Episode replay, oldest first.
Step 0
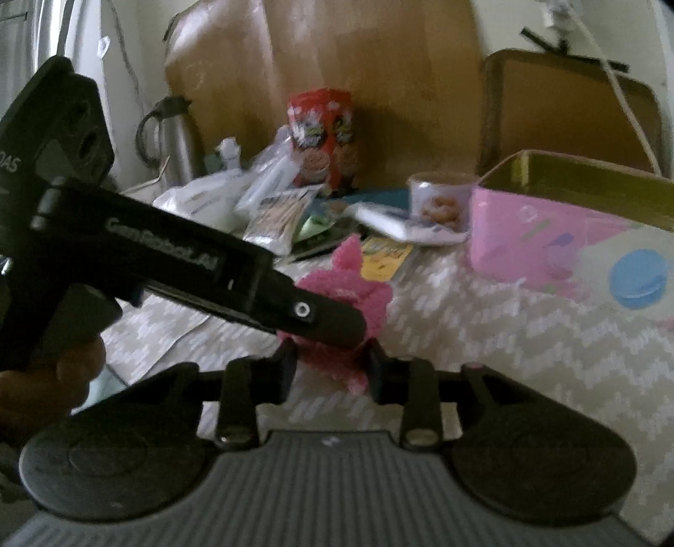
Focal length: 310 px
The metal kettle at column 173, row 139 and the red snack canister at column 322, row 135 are 362 millimeters apart.
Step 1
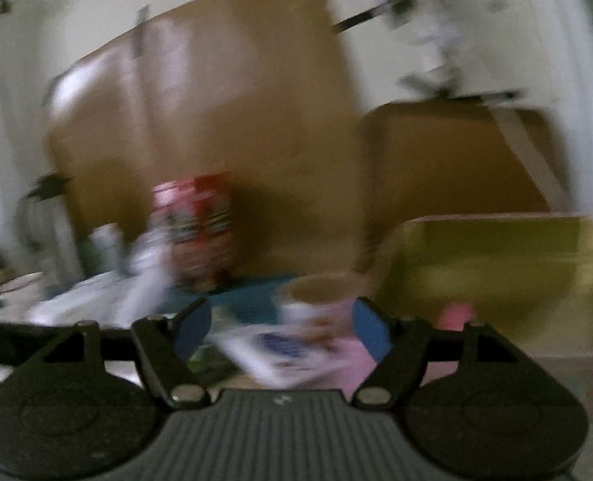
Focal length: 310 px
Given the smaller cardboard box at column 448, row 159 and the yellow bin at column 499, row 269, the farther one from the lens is the smaller cardboard box.
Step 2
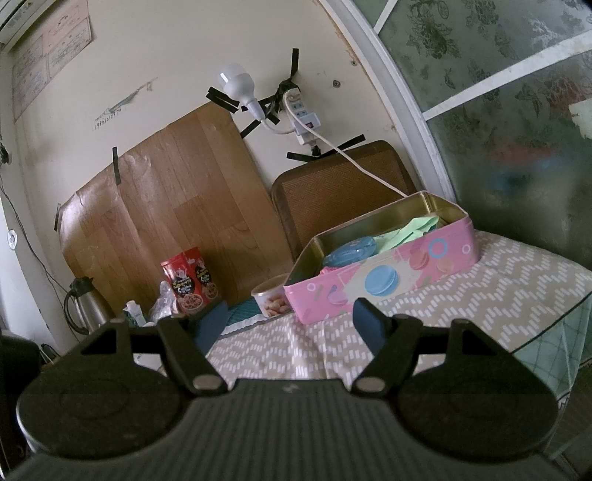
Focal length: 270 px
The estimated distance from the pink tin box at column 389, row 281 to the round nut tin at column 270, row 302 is 219 millimeters.
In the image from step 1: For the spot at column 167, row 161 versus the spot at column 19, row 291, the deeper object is the spot at column 167, row 161.
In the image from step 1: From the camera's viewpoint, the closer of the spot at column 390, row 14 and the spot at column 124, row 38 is the spot at column 390, row 14.
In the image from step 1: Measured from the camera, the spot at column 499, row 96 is 397 millimeters away.
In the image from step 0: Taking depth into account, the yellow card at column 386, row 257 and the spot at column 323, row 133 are 299 millimeters apart.
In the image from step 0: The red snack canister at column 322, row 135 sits 465 millimeters from the camera.
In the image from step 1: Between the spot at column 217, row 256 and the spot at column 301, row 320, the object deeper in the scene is the spot at column 217, row 256.
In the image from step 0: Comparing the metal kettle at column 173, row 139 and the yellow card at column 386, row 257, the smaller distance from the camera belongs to the yellow card.
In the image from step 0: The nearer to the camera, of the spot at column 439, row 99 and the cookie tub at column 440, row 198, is the cookie tub at column 440, row 198.
